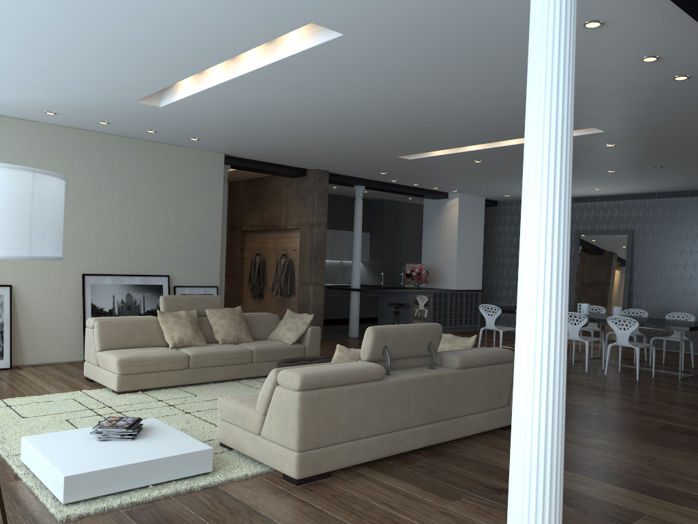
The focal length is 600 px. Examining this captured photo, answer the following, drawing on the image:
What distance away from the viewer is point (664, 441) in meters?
5.09

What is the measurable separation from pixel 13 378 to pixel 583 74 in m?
6.48

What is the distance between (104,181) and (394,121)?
3.97 meters

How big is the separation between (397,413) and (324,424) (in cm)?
66

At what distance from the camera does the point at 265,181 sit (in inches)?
453

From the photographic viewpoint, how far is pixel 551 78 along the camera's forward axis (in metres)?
2.05

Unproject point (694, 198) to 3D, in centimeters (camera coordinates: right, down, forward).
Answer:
(634, -117, 1111)

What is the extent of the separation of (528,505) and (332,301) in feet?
38.0

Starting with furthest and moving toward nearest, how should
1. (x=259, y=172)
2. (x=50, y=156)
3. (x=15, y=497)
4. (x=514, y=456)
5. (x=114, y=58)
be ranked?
(x=259, y=172)
(x=50, y=156)
(x=114, y=58)
(x=15, y=497)
(x=514, y=456)

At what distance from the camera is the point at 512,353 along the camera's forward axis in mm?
5268

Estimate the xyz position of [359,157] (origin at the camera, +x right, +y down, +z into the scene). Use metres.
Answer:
(0.16, -1.57, 9.05)

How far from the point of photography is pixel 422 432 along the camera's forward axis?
448 centimetres

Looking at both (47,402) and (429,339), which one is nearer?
(429,339)

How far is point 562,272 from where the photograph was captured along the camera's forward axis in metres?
2.05

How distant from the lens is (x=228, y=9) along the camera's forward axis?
3.88 metres

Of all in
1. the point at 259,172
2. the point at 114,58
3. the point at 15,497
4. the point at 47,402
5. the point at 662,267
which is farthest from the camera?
the point at 662,267

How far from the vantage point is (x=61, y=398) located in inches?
225

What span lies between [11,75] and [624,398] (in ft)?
23.3

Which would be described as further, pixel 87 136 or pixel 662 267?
pixel 662 267

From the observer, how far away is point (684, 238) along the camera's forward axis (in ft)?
36.8

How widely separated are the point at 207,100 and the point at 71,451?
3.73 m

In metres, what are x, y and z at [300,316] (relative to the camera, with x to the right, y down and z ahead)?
(-0.62, 0.69, 7.64)

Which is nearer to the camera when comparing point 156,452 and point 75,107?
point 156,452
